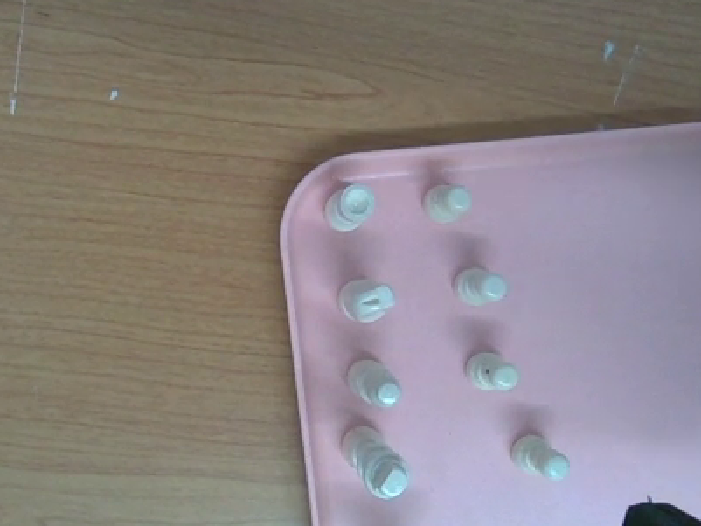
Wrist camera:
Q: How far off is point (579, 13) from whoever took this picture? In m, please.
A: approx. 0.310 m
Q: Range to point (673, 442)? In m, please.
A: approx. 0.307 m
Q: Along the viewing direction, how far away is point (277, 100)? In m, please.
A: approx. 0.286 m
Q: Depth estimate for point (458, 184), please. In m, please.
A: approx. 0.295 m
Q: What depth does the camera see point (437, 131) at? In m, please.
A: approx. 0.297 m
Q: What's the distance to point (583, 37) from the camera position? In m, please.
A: approx. 0.310 m
